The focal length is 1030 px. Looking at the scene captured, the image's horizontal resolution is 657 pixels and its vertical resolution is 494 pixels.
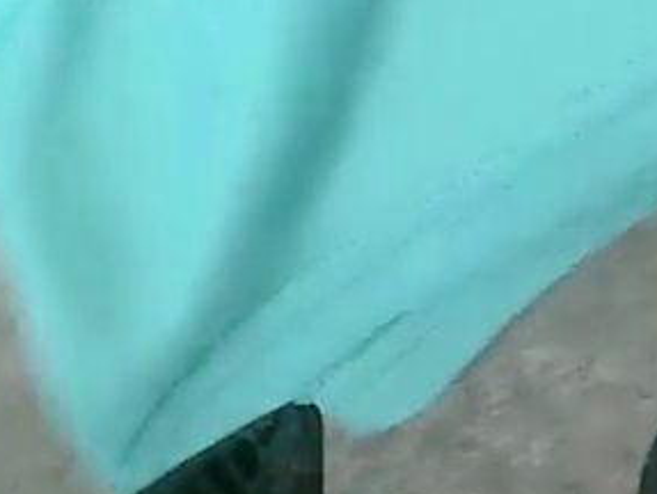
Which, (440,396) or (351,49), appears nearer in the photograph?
(351,49)

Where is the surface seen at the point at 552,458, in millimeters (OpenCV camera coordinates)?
(50, 47, 225)

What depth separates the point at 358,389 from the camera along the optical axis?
0.220 meters

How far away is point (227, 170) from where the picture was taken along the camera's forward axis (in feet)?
0.662

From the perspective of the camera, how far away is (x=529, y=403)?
22.0 cm

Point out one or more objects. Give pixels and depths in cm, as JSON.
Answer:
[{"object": "teal shirt", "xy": [326, 17], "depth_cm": 18.9}]

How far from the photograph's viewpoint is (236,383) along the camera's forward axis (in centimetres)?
22.0

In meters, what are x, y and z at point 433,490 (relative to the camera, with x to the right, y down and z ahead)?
(0.024, 0.055, 0.230)

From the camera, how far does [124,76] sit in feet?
0.641

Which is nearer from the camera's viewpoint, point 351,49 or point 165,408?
point 351,49

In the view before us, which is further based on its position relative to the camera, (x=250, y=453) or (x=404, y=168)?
(x=404, y=168)

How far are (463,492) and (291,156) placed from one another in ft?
0.285

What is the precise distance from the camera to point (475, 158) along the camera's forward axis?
0.199 meters

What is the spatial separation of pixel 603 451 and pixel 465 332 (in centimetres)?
4.3

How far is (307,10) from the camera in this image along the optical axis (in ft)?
0.620

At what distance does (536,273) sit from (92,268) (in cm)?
9.0

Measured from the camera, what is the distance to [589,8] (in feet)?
0.610
